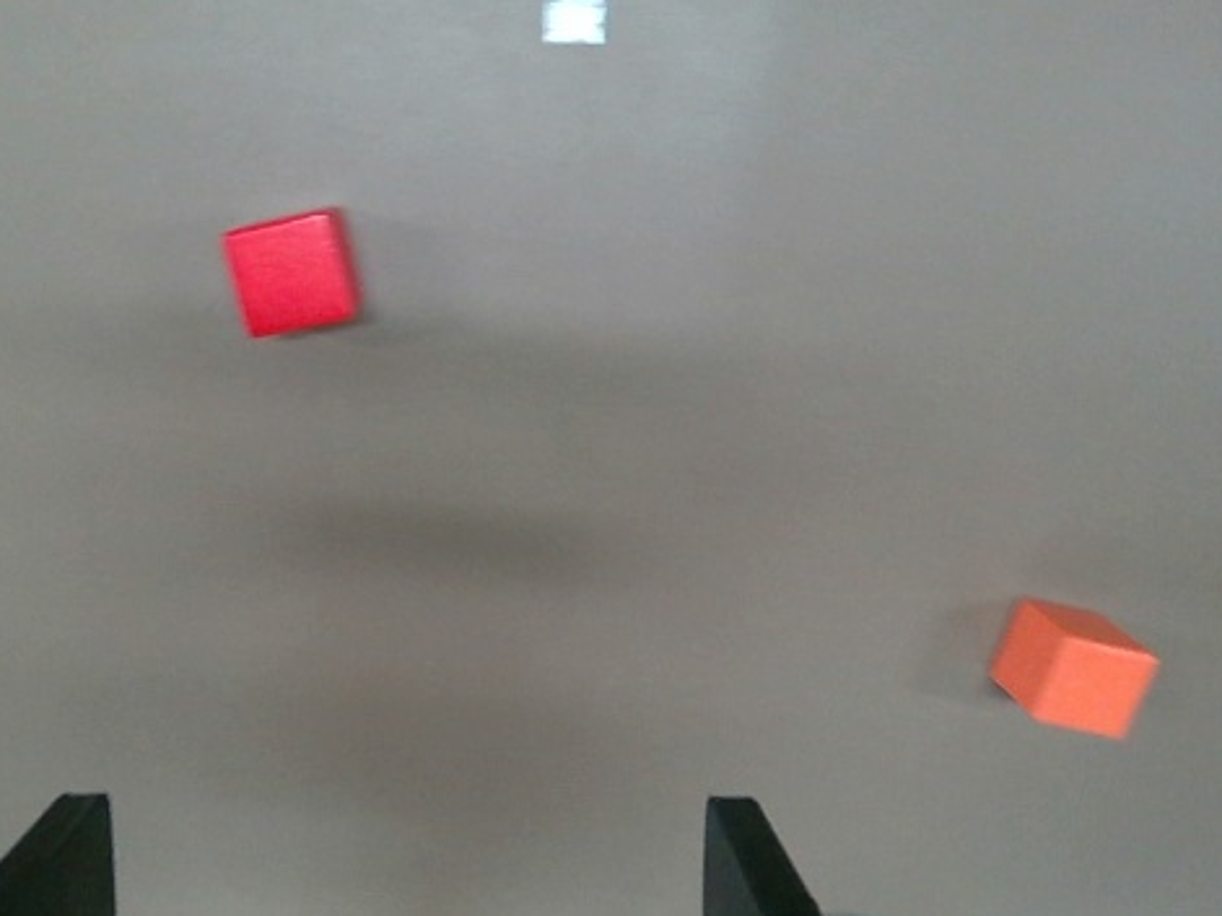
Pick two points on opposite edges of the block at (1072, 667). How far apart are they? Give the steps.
True size ≈ 6.4 cm
Opposite edges: (1047, 722), (1097, 616)
Apparent size = √((1097 − 1047)² + (722 − 616)²) = 117 px
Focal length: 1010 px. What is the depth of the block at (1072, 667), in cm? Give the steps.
Depth = focal length × true size / apparent size = 1010 × 6.4 / 117 = 55.2 cm
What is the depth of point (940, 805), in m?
0.585
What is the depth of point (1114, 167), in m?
0.488
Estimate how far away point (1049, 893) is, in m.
0.602
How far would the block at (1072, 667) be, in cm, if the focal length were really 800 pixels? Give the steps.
Depth = focal length × true size / apparent size = 800 × 6.4 / 117 = 43.8 cm
